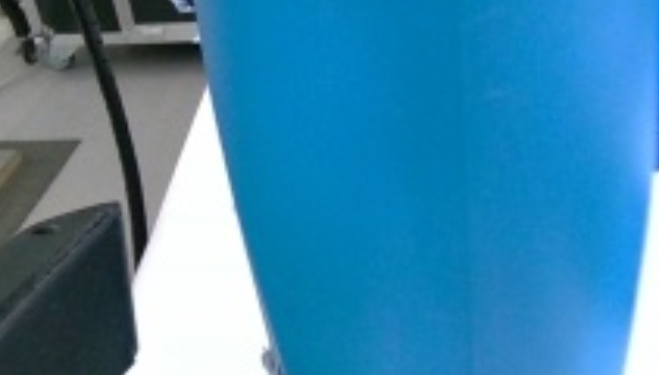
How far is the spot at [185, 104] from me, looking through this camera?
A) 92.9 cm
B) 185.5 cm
B
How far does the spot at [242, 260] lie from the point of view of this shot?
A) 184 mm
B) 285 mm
B
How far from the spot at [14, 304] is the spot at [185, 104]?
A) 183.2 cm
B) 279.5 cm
A
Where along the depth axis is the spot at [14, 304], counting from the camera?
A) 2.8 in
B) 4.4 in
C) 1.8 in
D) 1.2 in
A
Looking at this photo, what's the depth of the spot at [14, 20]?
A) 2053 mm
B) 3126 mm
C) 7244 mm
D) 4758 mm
A
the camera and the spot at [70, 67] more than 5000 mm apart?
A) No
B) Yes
A
